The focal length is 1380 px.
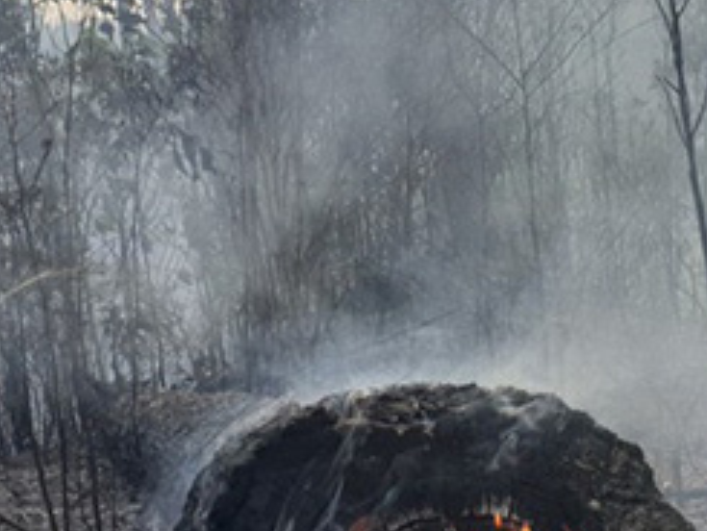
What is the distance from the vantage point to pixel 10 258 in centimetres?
1281

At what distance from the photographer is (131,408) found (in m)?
8.92

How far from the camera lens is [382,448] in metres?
5.12

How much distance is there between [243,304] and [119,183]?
5222 millimetres

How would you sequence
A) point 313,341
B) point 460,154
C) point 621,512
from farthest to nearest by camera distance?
point 460,154 → point 313,341 → point 621,512

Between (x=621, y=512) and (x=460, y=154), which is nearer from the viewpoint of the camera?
(x=621, y=512)

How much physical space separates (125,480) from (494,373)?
2.71 meters

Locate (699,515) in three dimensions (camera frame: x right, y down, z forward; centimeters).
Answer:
(275, 200, 1074)

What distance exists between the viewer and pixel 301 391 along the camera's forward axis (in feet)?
31.5

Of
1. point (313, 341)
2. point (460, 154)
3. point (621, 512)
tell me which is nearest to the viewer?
point (621, 512)

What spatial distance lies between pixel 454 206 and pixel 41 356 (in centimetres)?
455

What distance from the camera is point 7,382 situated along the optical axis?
39.2 ft

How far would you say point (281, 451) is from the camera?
5540 millimetres

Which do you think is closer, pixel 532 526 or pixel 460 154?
pixel 532 526

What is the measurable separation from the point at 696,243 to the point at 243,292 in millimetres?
19859

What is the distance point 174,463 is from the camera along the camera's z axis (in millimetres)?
7369

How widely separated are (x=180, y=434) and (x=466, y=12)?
8807 mm

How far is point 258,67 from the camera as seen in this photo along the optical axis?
12151mm

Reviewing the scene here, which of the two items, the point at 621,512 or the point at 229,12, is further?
the point at 229,12

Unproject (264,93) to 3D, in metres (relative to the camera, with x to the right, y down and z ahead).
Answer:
(-0.72, -1.44, 12.04)

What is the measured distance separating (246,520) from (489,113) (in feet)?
31.0

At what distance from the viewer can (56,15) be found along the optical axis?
61.7 ft

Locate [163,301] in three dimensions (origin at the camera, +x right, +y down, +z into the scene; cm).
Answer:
(-189, 38, 1462)
